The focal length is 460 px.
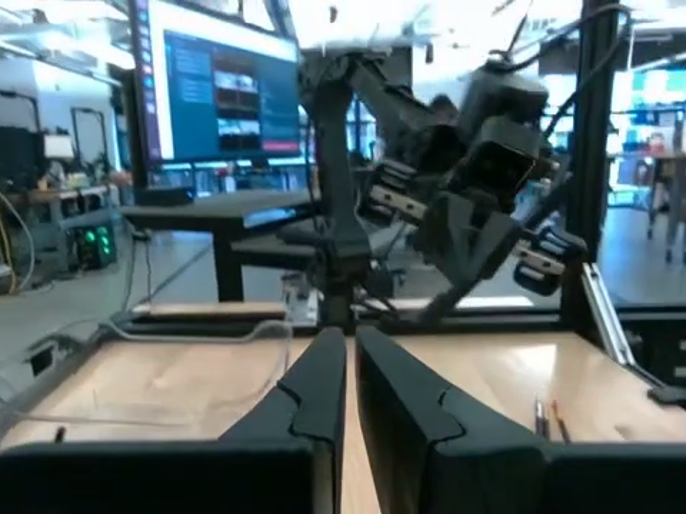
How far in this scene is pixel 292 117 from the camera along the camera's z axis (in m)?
1.60

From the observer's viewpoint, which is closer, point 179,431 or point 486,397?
point 179,431

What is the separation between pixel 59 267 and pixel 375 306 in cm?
429.7

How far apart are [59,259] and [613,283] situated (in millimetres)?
4614

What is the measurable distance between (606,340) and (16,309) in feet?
12.99

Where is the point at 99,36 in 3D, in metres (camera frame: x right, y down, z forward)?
(-2.587, -2.346, 4.686)

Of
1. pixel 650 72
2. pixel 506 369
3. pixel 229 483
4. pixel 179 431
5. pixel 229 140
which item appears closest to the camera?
pixel 229 483

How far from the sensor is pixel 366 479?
0.40 m

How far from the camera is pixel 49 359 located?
61.4 cm

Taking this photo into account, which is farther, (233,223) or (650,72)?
(650,72)

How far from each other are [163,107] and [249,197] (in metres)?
0.41

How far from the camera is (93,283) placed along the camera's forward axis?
13.011 feet

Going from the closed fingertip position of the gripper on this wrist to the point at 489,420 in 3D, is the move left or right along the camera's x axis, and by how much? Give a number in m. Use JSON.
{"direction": "right", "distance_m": 0.020}

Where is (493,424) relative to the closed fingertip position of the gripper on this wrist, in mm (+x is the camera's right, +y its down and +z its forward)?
(20, 2, -46)

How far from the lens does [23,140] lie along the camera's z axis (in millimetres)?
4024

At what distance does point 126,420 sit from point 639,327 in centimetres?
72.0

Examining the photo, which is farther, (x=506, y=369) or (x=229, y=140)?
(x=229, y=140)

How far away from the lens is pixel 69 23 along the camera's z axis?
452.4 cm

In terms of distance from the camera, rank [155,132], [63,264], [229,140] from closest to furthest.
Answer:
[155,132]
[229,140]
[63,264]

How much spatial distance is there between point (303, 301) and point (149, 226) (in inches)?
25.25

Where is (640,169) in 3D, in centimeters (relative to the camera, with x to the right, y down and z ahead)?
(292.9, -86.9, 482.8)

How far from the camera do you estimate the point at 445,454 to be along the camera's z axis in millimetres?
57

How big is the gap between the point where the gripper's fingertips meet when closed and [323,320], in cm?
61.3

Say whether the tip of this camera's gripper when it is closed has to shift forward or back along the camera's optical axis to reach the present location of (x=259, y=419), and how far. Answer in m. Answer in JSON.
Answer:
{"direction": "back", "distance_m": 0.046}

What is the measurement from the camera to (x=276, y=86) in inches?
59.76

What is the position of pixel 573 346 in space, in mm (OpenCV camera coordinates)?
(320, 125, 672)

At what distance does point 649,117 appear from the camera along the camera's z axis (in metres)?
4.73
